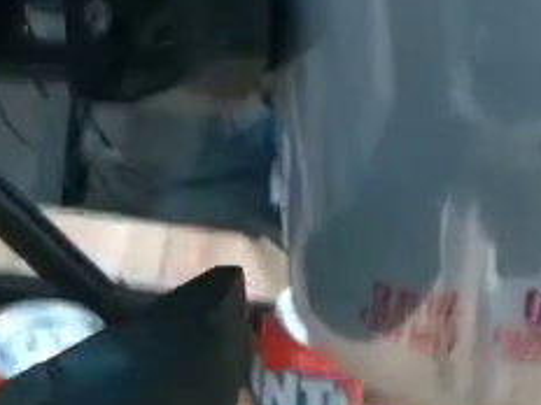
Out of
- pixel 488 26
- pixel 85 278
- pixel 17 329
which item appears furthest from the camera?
pixel 85 278

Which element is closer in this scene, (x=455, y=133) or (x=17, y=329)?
(x=455, y=133)

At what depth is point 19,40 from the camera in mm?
161

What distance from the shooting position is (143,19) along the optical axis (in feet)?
0.451

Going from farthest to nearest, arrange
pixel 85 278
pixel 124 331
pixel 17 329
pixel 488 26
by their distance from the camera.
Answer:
pixel 85 278 → pixel 17 329 → pixel 124 331 → pixel 488 26

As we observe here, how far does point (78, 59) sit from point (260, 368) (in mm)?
306

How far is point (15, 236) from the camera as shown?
1.570 ft

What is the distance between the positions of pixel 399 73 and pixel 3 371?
32.0cm

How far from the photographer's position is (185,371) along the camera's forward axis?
3.46 inches

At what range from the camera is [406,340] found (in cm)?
8.7

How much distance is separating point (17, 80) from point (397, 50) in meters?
0.108

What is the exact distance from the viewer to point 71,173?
160.1 centimetres

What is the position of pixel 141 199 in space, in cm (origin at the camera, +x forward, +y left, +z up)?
(188.3, 28.9, 1.1)

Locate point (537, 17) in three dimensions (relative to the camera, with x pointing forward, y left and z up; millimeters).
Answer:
(67, -25, 17)

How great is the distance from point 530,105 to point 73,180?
160.5 centimetres

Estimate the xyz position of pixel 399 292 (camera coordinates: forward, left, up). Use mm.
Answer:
(85, -15, -10)

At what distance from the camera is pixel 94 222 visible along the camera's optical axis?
68.0 cm

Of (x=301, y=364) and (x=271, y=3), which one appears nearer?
(x=271, y=3)

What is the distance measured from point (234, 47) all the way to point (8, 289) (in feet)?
1.658

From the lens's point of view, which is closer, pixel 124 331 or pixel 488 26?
pixel 488 26

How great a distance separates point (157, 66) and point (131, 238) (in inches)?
21.19

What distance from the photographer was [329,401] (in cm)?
40.9

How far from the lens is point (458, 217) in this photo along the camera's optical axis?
7.8 cm
